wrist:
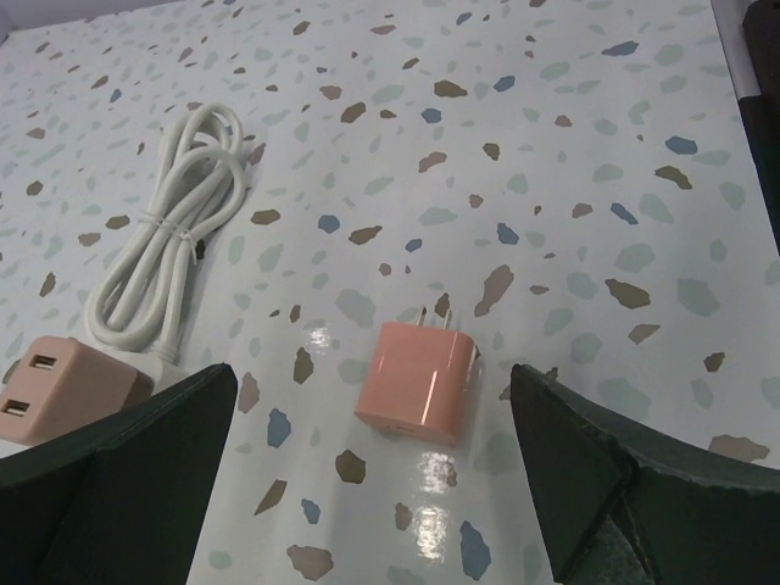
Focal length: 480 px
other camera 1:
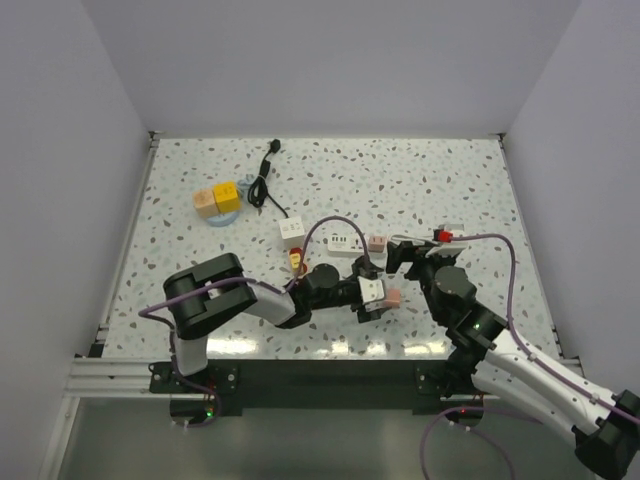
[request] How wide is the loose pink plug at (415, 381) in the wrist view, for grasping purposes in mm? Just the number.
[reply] 40
